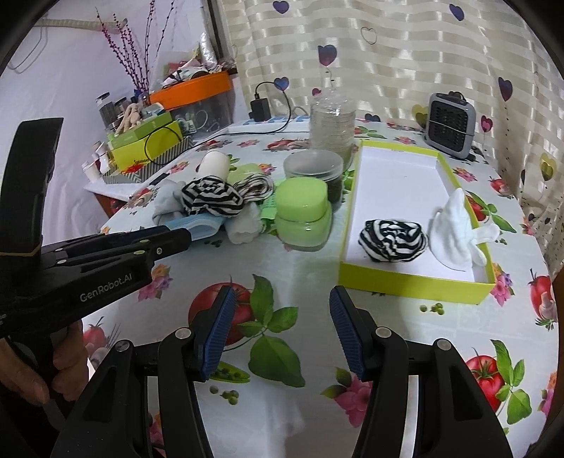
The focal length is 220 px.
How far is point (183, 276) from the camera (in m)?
0.225
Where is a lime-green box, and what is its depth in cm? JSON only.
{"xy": [409, 282], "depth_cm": 15.0}
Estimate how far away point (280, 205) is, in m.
0.192
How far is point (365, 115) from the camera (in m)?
0.524
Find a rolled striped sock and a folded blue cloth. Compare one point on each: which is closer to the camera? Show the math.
Rolled striped sock: pixel (391, 241), depth ≈ 18.2 cm
Folded blue cloth: pixel (204, 223), depth ≈ 21.8 cm
Depths: 18.2 < 21.8
Closer: rolled striped sock
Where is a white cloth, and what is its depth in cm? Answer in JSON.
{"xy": [454, 229], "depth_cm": 15.1}
